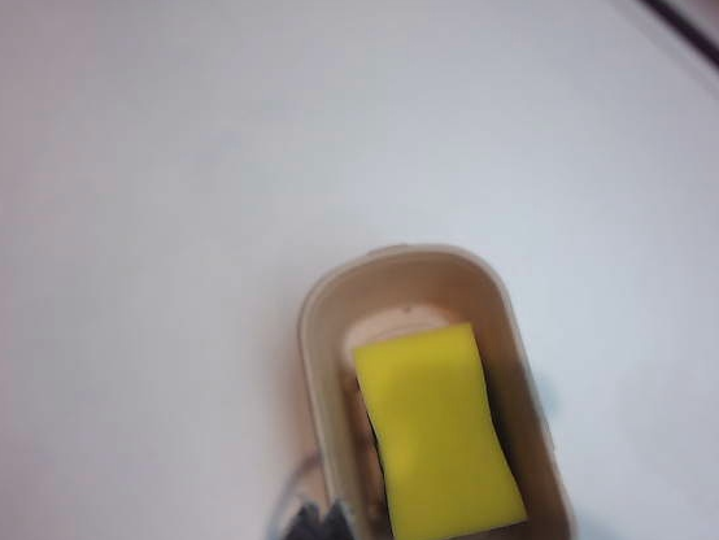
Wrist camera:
> From the paper lunch box at (x=318, y=316), how far is the cleaning sponge at (x=435, y=432), in cm?
around 8.8 centimetres
> How far into the scene is pixel (x=701, y=313), counting from the camera, in cm?
around 34.3 centimetres
> Quick one: depth of the paper lunch box at (x=318, y=316), in cm?
around 32.4 centimetres
> Can you tell how far pixel (x=100, y=120) is from the camera, in cm?
around 43.9 centimetres
> distance pixel (x=170, y=345) and pixel (x=213, y=160)
Use cm.
around 13.2 centimetres
